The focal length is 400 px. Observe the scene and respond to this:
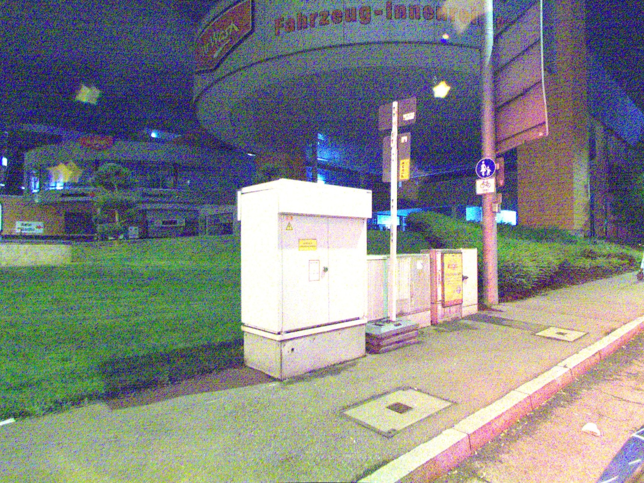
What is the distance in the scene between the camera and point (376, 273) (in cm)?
541

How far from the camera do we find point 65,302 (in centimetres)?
525

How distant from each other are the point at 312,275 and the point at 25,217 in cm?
6354

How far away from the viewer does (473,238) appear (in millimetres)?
11414

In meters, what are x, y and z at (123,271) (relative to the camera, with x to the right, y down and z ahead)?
(-3.44, 0.50, 6.97)

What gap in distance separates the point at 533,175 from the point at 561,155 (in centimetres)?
193

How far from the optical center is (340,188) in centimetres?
430

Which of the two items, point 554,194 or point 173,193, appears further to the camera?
point 173,193

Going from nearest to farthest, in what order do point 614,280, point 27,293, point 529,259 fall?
point 27,293 < point 529,259 < point 614,280

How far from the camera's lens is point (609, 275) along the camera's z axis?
583 inches

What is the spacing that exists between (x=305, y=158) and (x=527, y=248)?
38.1 metres

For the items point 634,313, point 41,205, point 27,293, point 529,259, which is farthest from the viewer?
point 41,205

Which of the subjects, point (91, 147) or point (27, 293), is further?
point (91, 147)

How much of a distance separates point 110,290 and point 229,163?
4931 cm

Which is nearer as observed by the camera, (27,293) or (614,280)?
(27,293)

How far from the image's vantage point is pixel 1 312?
15.5 ft

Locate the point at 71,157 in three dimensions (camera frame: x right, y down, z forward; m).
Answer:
(-30.07, -9.74, 48.07)

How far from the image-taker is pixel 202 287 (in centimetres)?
693

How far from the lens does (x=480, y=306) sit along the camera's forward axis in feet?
25.8

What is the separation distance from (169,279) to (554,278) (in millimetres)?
11002

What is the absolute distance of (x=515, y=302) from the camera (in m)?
8.35

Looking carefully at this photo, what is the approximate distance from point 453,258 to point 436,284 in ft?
1.96

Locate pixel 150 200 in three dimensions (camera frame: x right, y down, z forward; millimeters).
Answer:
(-20644, -4775, 48289)
